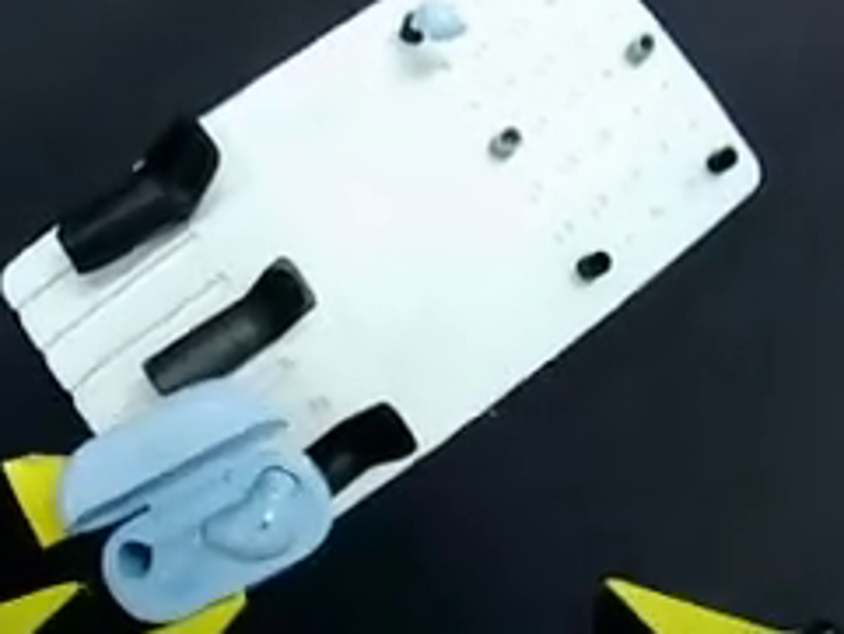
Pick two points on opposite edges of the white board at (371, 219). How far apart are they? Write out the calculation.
Physical size: about 15.8 cm
Edge pixels: (267, 79), (503, 396)
Size in the image = sqrt((503 - 267)^2 + (396 - 79)^2) = 395 px
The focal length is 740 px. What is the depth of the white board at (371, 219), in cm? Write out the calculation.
Depth = focal length * physical size / size in the image = 740 * 15.8 / 395 = 29.6 cm
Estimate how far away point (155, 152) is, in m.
0.25
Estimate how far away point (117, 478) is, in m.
0.13
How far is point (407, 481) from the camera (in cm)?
28.4
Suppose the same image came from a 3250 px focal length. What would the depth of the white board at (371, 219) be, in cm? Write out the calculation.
Depth = focal length * physical size / size in the image = 3250 * 15.8 / 395 = 130.0 cm
